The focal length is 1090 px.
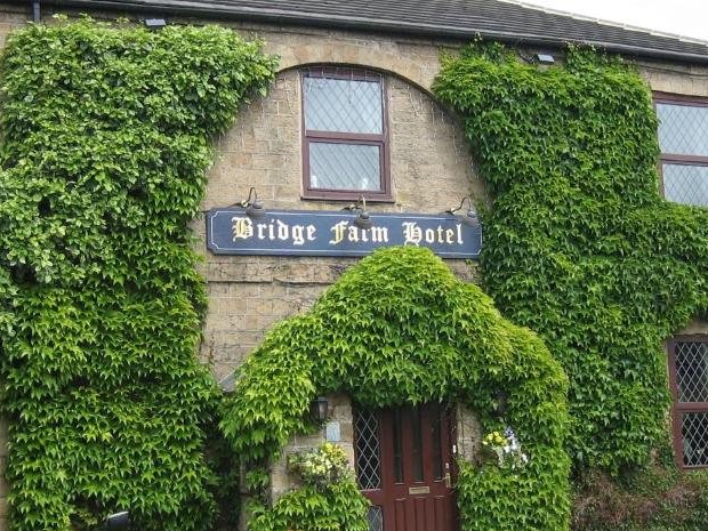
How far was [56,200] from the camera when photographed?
12123 millimetres

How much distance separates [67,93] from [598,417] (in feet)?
25.6

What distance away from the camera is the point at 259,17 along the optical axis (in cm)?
1380

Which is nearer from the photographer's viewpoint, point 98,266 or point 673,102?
point 98,266

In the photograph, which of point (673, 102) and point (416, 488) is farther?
point (673, 102)

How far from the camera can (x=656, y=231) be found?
49.7 ft

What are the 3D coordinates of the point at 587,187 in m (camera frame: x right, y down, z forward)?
(3.17, -1.05, 14.92)

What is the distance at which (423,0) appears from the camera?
17.1 meters

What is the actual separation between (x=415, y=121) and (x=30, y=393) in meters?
6.10

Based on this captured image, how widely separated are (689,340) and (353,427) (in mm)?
5670

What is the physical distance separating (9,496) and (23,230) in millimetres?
2889

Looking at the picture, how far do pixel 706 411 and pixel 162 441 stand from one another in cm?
789

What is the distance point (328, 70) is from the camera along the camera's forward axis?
14254 millimetres

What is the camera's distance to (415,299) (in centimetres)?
1260

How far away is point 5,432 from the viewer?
39.3 ft

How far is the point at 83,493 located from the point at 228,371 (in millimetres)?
2228

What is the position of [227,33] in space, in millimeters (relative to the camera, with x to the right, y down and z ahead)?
(-1533, -2810, 13363)

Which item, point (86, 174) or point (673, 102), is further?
point (673, 102)

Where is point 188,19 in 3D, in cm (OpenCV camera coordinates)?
(-205, -304, 1364)

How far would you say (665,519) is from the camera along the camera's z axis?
14.6 metres

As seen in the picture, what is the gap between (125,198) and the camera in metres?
12.4
